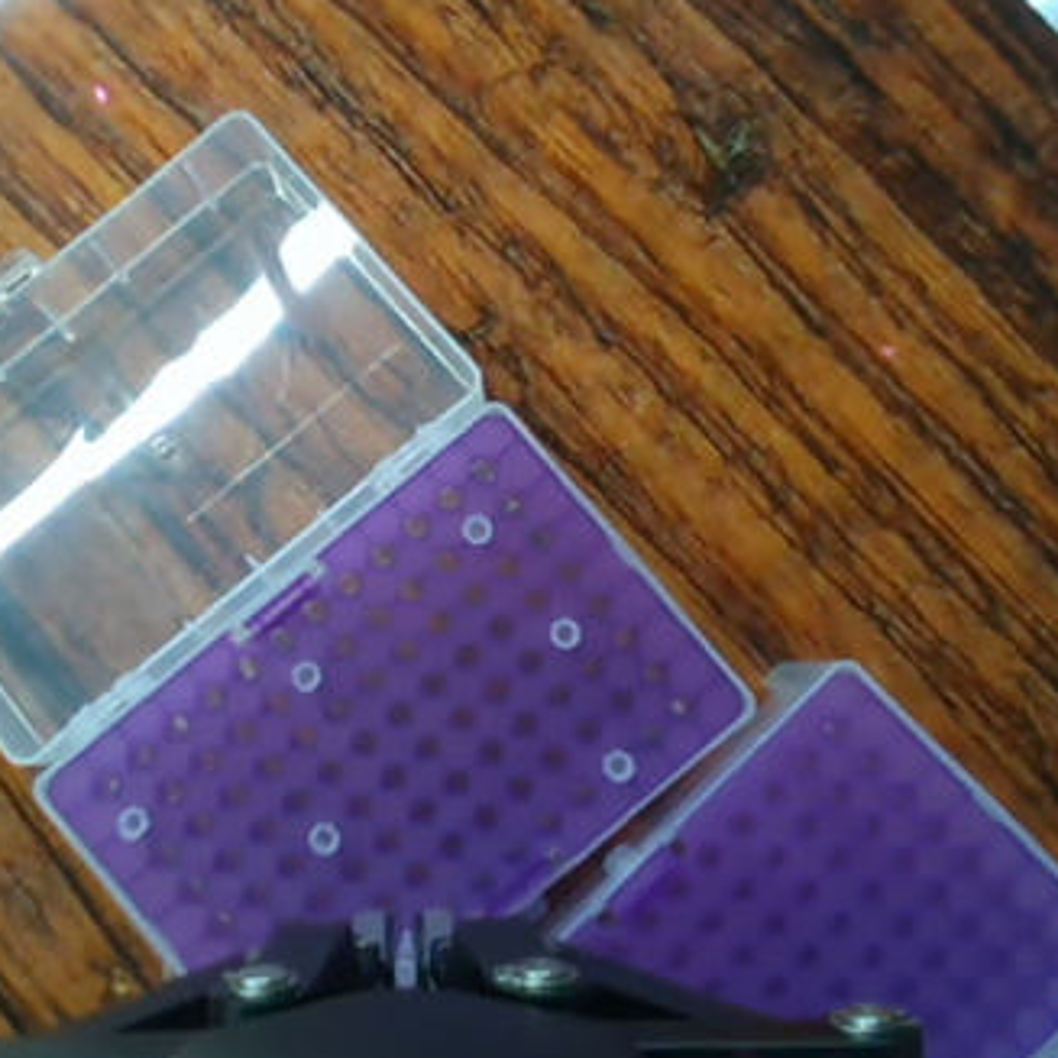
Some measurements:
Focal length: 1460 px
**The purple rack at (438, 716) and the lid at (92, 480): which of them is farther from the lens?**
the lid

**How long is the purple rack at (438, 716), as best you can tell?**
~12.1 centimeters

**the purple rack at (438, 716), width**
~7.8 centimeters

